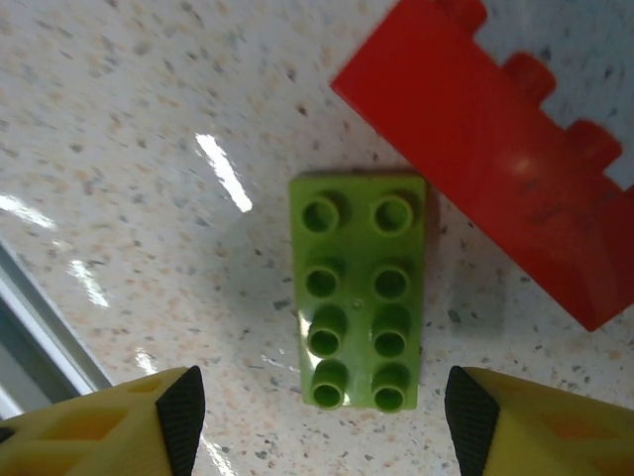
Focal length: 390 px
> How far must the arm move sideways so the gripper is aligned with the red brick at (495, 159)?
Approximately 2.7 cm to the right.
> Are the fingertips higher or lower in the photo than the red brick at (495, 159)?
In the photo, the fingertips appear lower than the red brick at (495, 159).
